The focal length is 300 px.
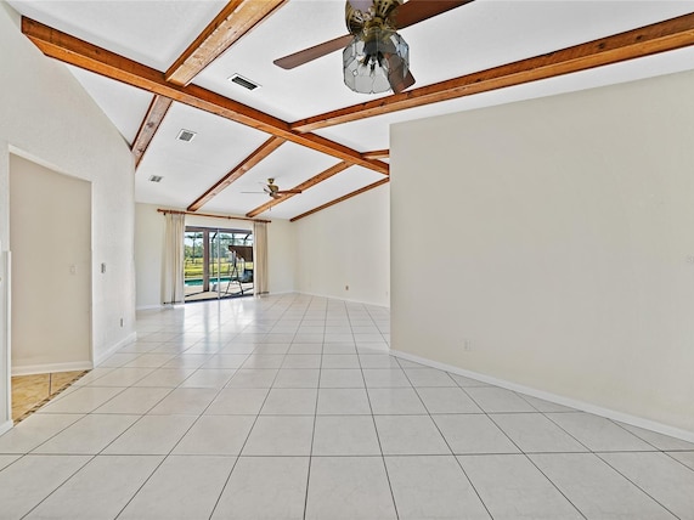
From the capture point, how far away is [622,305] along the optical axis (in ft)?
7.61

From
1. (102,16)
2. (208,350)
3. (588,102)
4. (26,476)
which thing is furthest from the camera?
(208,350)

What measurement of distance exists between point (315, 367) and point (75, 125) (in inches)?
137

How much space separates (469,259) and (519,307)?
2.09ft

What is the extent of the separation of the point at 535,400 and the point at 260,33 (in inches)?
148

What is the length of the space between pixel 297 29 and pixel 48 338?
3.90 m

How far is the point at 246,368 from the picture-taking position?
130 inches

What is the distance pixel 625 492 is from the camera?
63.9 inches

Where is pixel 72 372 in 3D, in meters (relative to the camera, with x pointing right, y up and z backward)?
(-2.94, -1.20, -3.10)

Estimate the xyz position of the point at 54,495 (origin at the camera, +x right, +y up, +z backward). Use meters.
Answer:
(-1.54, -1.24, -1.52)

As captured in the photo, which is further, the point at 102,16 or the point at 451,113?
the point at 451,113

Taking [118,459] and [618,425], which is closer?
[118,459]

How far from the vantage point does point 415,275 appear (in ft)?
11.6

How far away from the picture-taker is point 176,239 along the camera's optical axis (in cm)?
735

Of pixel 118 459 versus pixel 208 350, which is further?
pixel 208 350

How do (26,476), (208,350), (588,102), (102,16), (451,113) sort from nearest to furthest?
1. (26,476)
2. (102,16)
3. (588,102)
4. (451,113)
5. (208,350)

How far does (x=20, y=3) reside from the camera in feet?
6.42

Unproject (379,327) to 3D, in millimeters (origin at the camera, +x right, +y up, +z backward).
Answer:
(563, -1181, -5195)

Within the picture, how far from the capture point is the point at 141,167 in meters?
5.01

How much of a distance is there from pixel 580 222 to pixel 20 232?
5275 mm

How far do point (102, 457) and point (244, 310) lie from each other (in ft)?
16.6

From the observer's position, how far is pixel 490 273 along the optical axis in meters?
2.95

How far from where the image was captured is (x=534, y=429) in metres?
2.19
